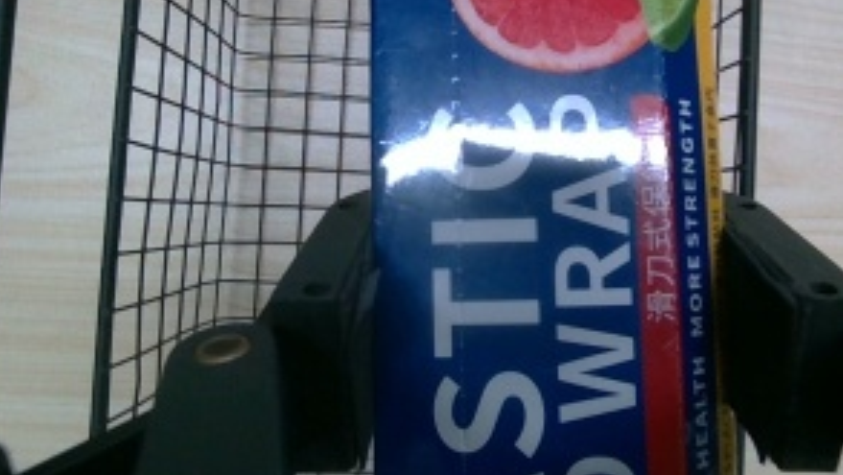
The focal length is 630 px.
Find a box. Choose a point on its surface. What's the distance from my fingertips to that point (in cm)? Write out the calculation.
Where the fingertips would meet: at (534, 237), depth ≈ 11.4 cm
Box: at (545, 125), depth ≈ 7.7 cm
Ahead = object depth - fingertip depth = 7.7 - 11.4 = -3.7 cm
Right of the fingertips ≈ -0.2 cm
Down from the fingertips ≈ -1.6 cm
Straight-line distance = sqrt(ahead^2 + right^2 + down^2) = sqrt((-3.7)^2 + (-0.2)^2 + (-1.6)^2) = 4.0 cm
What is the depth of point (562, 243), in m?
0.075
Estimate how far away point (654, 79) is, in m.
0.077
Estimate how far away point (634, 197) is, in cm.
7.6
